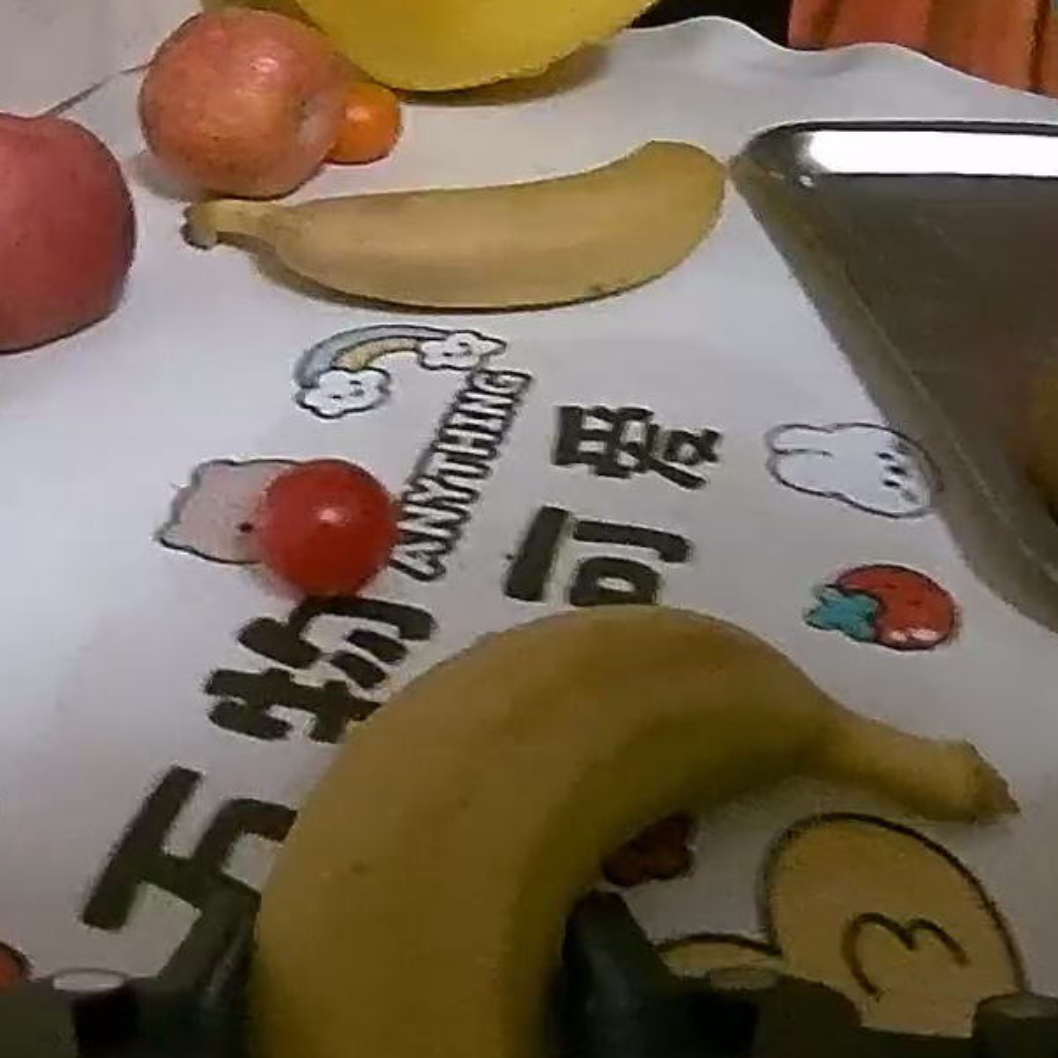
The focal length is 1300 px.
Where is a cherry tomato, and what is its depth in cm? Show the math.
Position in the image: (328, 525)
Opposite edges: (275, 476), (373, 574)
Apparent span = sqrt((373 - 275)^2 + (574 - 476)^2) = 139 px
Physical span ≈ 2.5 cm
Depth = focal length * physical span / apparent span = 1300 * 2.5 / 139 = 23.4 cm
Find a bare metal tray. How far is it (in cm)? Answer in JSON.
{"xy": [951, 255], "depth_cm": 37.5}
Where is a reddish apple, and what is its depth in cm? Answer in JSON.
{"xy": [7, 216], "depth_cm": 29.6}
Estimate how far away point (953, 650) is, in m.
0.23
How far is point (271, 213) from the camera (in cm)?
34.9
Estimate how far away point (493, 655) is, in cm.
16.3
